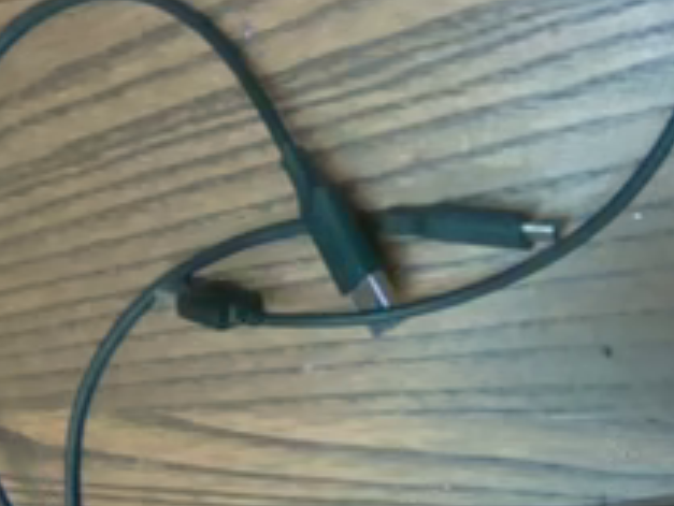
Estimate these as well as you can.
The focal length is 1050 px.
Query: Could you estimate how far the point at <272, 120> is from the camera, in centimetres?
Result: 27 cm
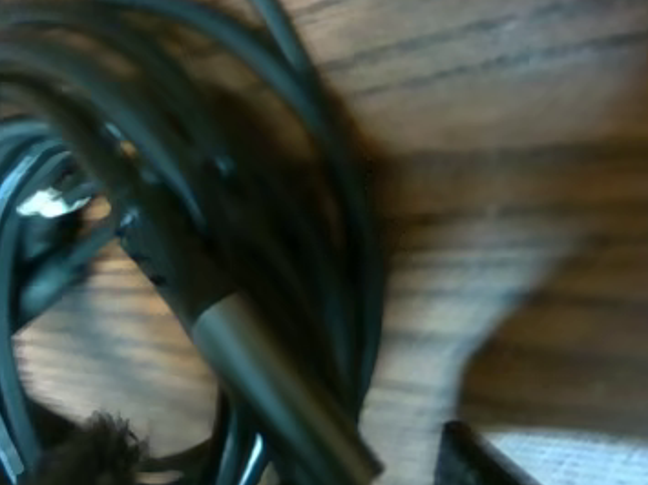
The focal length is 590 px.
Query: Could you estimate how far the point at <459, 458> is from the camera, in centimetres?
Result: 8 cm
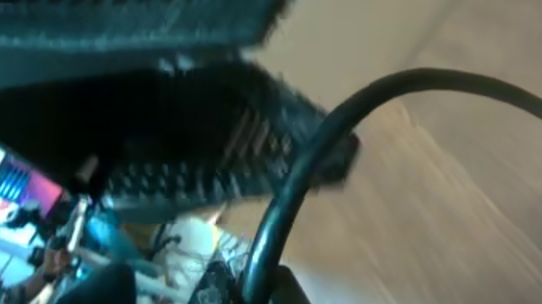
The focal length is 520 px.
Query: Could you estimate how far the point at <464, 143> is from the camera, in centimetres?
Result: 67 cm
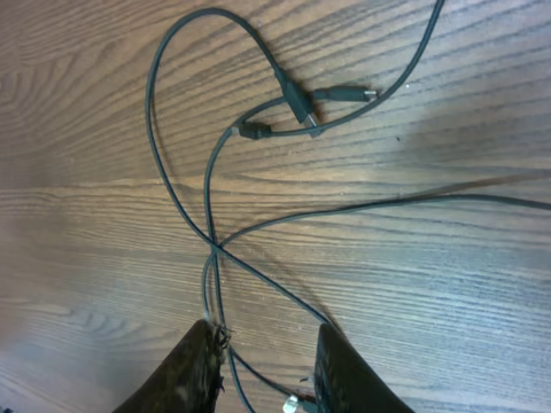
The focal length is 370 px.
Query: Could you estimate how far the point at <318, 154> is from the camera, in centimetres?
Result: 26 cm
